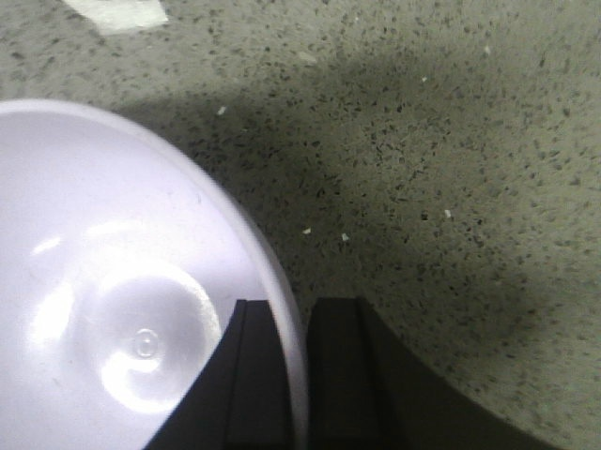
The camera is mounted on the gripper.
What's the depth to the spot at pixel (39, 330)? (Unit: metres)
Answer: 0.151 m
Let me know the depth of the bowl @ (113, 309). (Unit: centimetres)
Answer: 15.6 cm
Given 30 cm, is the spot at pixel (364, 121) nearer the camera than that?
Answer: yes
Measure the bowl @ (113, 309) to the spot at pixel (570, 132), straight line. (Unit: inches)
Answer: 7.0 in
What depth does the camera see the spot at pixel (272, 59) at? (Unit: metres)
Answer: 0.177 m
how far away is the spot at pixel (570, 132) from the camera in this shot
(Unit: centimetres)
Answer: 17.9 cm
